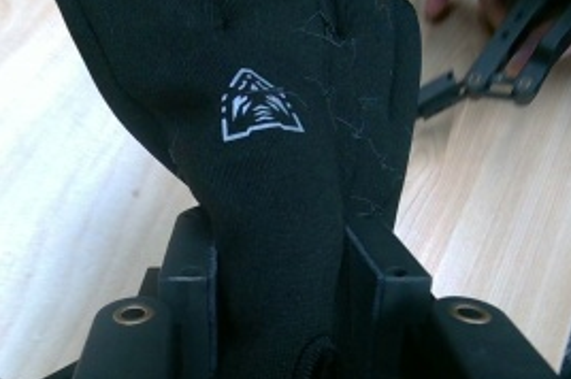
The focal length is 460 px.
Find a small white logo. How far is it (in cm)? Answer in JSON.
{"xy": [258, 105], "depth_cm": 9.6}
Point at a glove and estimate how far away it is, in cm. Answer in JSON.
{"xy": [271, 188], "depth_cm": 9.2}
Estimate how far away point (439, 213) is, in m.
0.259
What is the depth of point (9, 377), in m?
0.196
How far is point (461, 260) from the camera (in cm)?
25.2
